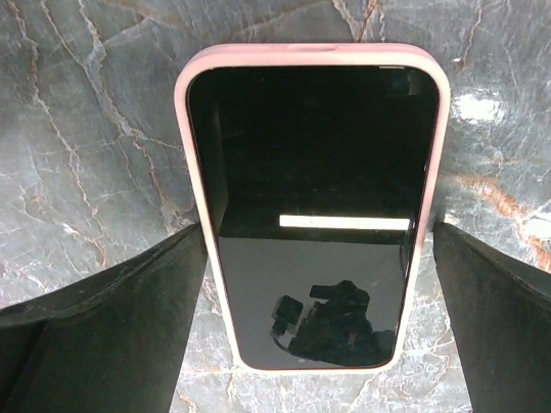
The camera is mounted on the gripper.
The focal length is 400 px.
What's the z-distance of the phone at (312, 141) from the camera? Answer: Estimated at 11.7 centimeters.
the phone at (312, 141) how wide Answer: Around 7.6 centimeters, I'd say.
